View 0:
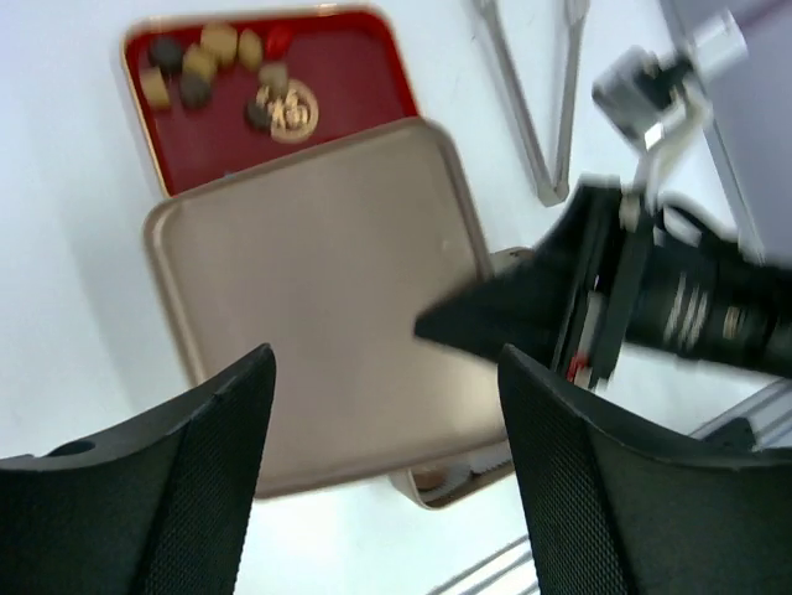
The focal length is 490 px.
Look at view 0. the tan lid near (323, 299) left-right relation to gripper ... Left.
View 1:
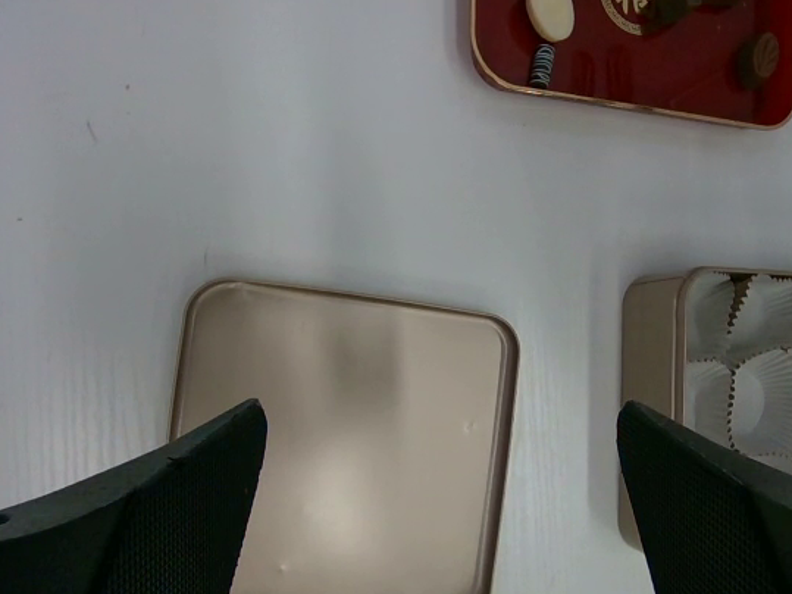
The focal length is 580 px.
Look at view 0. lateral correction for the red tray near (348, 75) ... Left.
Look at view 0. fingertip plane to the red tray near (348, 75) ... 38.3 centimeters.
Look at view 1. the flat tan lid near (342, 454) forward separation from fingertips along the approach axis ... 7.9 centimeters.
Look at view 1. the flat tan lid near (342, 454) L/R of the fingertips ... Left.
